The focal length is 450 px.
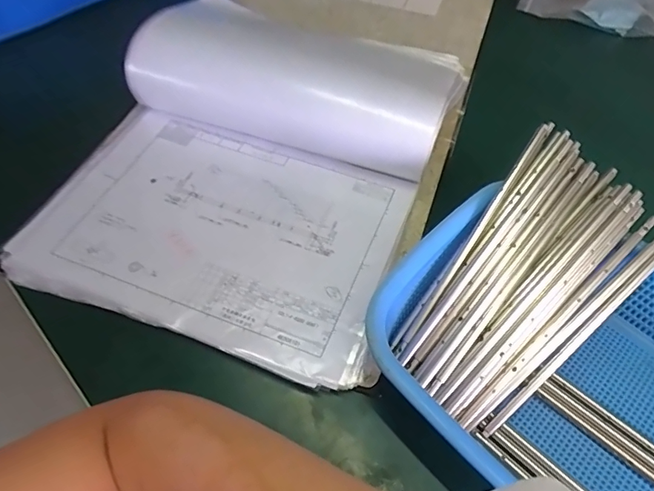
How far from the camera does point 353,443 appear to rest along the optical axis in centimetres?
33.2

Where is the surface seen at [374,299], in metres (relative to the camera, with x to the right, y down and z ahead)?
(0.033, 0.037, 0.308)

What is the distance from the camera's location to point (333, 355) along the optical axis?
349 mm

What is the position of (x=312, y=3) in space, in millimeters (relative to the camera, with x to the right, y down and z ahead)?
(-16, -308, 585)

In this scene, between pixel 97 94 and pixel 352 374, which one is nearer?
pixel 352 374

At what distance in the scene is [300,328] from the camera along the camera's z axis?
362mm

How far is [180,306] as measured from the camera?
0.371 m

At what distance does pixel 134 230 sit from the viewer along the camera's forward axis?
406 millimetres

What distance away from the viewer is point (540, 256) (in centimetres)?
32.8

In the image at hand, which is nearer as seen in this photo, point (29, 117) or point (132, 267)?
point (132, 267)

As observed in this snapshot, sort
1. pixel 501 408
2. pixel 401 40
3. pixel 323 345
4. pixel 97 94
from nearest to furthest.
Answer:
pixel 501 408, pixel 323 345, pixel 401 40, pixel 97 94

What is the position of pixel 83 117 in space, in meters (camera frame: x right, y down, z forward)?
(-0.330, -0.174, 0.651)

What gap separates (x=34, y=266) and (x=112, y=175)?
4.00 inches

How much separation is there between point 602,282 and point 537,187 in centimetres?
8.4

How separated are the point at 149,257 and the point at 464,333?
0.262 meters

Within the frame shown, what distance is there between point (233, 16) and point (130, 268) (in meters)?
0.265

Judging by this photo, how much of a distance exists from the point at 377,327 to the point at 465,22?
471mm

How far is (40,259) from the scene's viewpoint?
0.388 meters

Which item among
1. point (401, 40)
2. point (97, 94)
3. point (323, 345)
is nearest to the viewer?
point (323, 345)

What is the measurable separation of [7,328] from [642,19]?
4.366ft

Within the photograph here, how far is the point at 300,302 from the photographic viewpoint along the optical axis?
14.74 inches

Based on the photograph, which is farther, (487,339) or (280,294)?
(280,294)

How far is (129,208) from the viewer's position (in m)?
0.415
